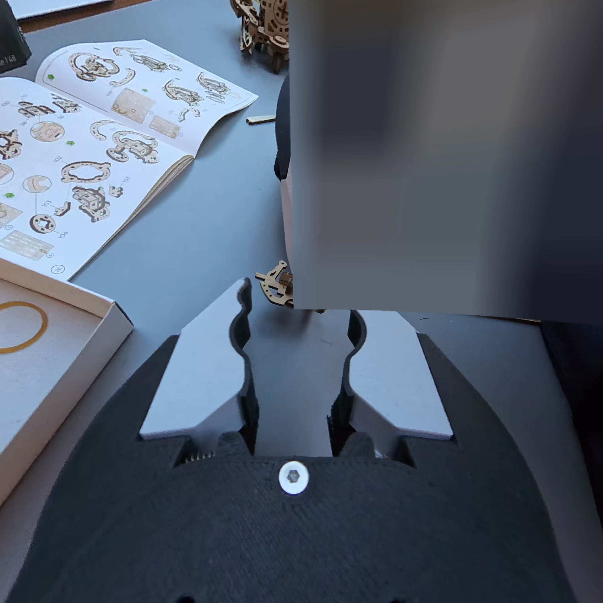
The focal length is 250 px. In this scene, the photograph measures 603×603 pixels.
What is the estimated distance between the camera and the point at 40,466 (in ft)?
0.362

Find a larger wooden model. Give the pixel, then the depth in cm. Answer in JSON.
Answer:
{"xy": [264, 29], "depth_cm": 32.3}

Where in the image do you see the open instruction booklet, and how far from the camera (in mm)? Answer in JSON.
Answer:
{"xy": [98, 147], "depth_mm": 188}

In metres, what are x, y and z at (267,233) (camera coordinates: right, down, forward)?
(-0.028, -0.056, 0.209)

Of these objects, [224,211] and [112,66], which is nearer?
[224,211]

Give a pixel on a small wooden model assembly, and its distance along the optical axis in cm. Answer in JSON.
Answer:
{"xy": [275, 287], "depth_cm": 15.8}

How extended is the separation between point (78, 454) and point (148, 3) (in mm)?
530

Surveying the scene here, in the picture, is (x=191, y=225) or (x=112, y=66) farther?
(x=112, y=66)

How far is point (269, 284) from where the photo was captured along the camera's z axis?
0.519 ft

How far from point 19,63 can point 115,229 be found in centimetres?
19.9

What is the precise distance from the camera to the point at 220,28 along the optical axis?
0.359 metres

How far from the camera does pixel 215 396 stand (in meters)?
0.070

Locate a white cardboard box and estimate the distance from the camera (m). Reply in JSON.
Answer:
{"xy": [107, 323], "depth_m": 0.119}

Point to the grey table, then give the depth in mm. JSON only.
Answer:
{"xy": [202, 261], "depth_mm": 180}

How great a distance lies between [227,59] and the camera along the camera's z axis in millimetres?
325

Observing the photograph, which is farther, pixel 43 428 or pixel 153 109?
pixel 153 109

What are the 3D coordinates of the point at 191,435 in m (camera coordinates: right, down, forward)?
(-0.027, 0.033, 0.062)

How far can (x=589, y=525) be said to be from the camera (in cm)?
16.8

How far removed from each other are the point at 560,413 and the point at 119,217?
1.206 feet

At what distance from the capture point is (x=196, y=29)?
339 mm

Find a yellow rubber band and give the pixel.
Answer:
[19,326]

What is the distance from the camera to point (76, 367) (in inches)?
4.28

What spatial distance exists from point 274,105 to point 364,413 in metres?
0.360
